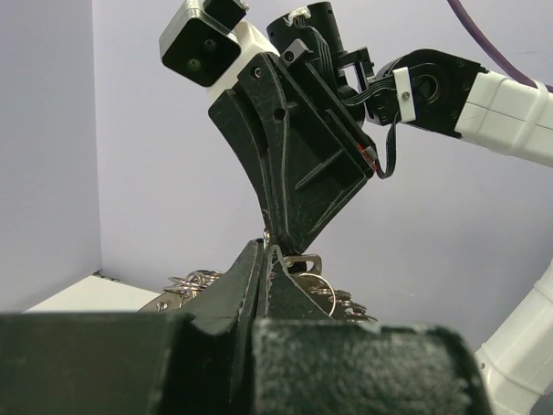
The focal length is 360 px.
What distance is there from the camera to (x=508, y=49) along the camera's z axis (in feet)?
1.815

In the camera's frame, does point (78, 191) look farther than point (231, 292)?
Yes

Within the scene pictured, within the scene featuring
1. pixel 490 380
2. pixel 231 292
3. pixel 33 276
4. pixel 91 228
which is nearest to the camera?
pixel 231 292

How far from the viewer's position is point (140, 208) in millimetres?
829

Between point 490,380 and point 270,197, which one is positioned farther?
point 490,380

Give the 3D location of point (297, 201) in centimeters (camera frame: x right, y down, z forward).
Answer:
(1.1, -0.3, 18.8)

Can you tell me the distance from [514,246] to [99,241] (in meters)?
0.893

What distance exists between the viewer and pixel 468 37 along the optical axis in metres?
0.563

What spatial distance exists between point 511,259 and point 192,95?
675 millimetres

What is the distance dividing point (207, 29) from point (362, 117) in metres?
0.139

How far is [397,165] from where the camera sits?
0.645 m

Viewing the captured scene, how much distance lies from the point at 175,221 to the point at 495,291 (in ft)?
2.165

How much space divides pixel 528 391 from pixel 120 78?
849 millimetres

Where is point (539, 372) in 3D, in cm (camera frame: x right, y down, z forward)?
(26.3, 16.5, 35.4)

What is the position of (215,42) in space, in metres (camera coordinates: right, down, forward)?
(-0.039, -0.106, 0.231)

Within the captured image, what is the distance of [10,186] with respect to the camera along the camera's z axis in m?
0.632

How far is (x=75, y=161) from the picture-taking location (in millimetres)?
762

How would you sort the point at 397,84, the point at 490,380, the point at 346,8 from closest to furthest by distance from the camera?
1. the point at 397,84
2. the point at 490,380
3. the point at 346,8

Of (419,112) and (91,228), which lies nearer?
(419,112)

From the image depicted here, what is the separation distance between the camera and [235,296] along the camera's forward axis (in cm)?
8.9

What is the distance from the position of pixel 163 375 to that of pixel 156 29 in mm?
807

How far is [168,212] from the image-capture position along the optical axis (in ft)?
2.657

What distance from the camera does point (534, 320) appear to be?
0.354m
